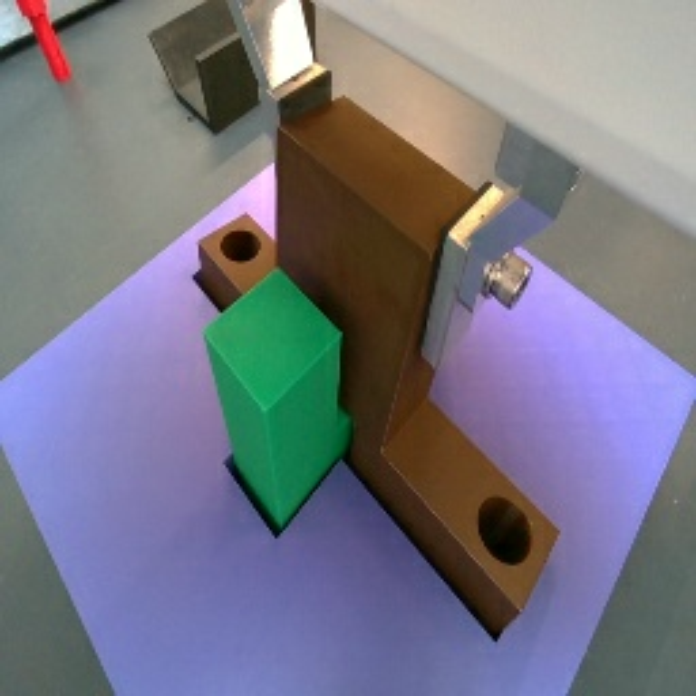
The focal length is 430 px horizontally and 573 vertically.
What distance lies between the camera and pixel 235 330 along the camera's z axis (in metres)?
0.133

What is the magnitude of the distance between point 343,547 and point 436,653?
4.1 centimetres

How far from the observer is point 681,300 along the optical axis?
27.5 centimetres

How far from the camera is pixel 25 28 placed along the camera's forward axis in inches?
16.77

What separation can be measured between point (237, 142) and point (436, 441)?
0.272 meters

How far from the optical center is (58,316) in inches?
11.00

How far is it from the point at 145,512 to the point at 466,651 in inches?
4.91

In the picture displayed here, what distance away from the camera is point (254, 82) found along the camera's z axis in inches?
14.33

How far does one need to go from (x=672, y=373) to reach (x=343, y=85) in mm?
313

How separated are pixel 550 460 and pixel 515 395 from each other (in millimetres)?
25

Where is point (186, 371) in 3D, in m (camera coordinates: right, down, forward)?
(-0.070, 0.007, 0.194)

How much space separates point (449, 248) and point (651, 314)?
0.234m

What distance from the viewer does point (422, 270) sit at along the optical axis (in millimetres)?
116

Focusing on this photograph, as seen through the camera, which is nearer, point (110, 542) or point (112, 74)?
point (110, 542)

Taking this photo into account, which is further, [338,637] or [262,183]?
[262,183]

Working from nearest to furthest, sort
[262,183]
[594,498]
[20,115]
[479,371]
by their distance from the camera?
1. [594,498]
2. [479,371]
3. [262,183]
4. [20,115]

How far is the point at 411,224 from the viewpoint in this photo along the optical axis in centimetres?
11.8

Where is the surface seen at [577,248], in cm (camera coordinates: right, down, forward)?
(16.7, -5.4, 29.7)

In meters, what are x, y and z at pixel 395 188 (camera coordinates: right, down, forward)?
(0.017, -0.036, 0.127)

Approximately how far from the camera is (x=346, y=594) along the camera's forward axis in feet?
0.501

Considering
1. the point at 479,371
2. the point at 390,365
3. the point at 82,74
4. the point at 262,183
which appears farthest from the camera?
the point at 82,74

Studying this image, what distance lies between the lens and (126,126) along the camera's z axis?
1.209 feet

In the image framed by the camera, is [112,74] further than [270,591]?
Yes
